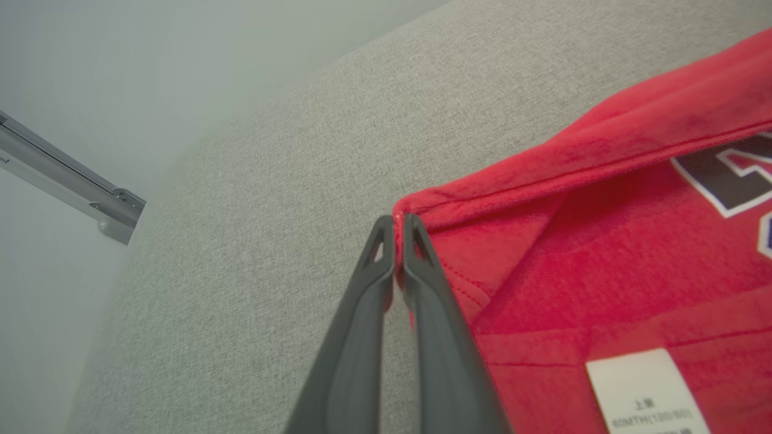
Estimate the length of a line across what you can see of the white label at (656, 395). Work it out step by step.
Real span ≈ 2.6 cm
Edge pixels: (600, 406), (689, 390)
Span in pixels = √((689 − 600)² + (406 − 390)²) = 90 px
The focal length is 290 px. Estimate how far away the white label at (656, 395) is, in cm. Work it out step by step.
Depth = focal length × real span ÷ span in pixels = 290 × 2.6 ÷ 90 = 8.4 cm
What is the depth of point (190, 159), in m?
0.355
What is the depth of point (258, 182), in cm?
25.0
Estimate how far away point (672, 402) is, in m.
0.084
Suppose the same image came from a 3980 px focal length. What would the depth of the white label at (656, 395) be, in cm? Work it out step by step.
Depth = focal length × real span ÷ span in pixels = 3980 × 2.6 ÷ 90 = 115.0 cm
